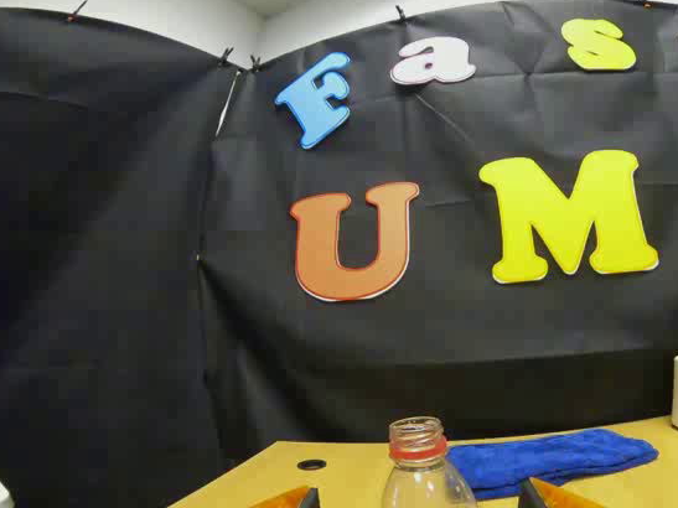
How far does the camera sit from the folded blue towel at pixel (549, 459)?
41.7cm
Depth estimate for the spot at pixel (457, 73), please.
89.9cm
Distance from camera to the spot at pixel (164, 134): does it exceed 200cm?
nope
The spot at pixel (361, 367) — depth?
74.8cm
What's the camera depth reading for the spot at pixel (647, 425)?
50.8cm
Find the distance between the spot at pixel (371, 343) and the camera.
75.4cm
